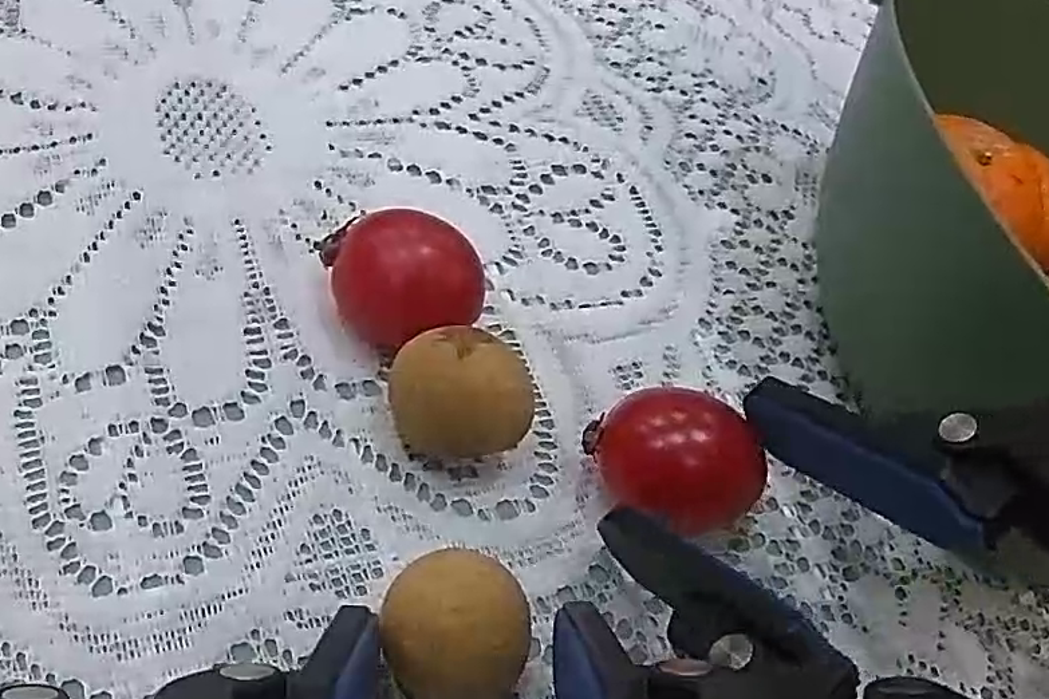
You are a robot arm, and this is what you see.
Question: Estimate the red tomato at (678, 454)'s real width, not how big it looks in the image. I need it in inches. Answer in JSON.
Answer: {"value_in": 1.2}

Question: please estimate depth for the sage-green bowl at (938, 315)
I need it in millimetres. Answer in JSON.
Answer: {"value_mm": 190}

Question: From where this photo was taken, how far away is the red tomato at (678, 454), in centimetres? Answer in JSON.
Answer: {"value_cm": 19.0}

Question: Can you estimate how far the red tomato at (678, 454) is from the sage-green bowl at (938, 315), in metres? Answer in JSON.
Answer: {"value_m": 0.063}

